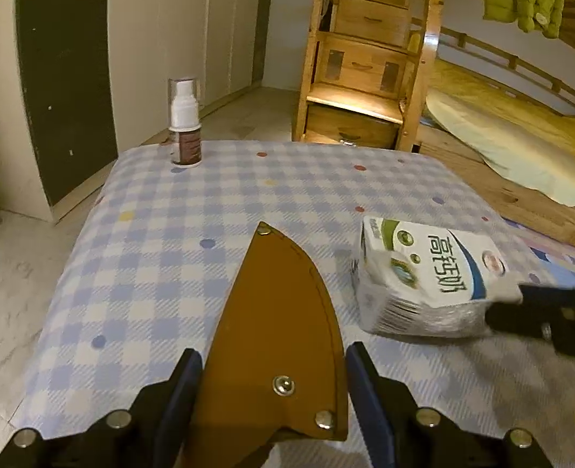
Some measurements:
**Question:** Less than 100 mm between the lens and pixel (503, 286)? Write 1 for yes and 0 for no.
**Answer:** 0

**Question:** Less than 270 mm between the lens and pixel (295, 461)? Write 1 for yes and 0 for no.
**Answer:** 1

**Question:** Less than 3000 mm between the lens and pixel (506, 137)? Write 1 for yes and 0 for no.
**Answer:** 1

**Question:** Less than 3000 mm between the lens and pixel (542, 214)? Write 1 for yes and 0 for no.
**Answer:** 1

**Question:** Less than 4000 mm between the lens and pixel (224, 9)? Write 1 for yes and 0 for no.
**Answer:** 1

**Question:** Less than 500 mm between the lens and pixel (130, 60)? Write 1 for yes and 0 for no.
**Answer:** 0

